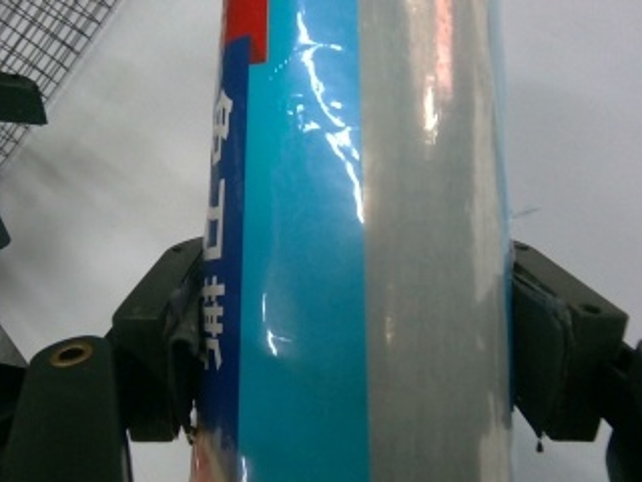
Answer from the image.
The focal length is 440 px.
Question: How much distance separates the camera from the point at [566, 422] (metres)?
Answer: 0.07

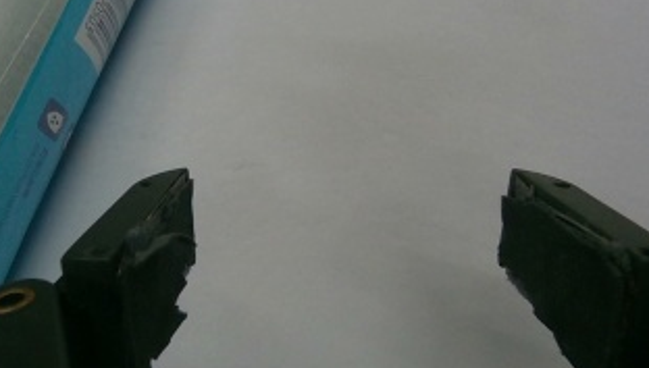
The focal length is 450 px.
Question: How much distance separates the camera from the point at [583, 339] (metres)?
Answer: 0.07

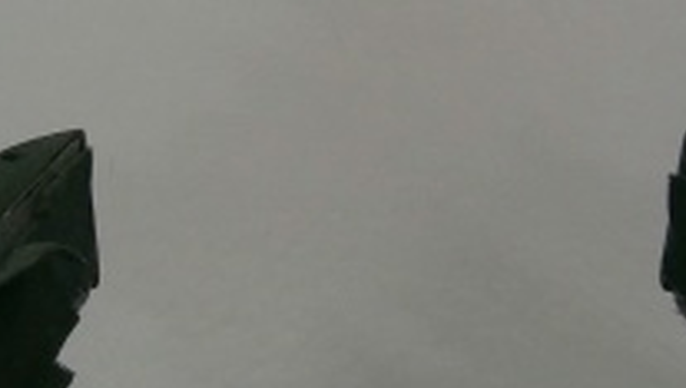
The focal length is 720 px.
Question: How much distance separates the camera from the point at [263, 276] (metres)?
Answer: 0.18

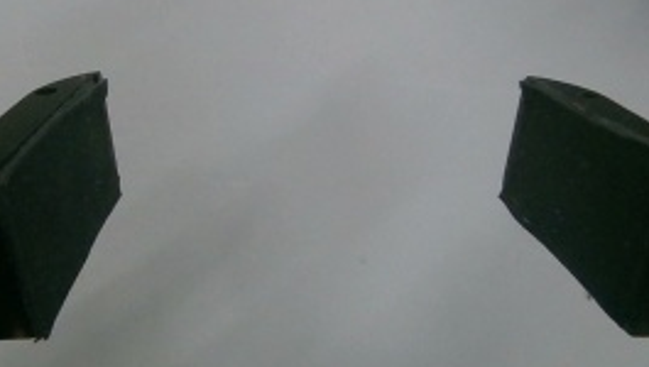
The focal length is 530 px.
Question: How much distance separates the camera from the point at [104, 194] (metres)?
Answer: 0.10

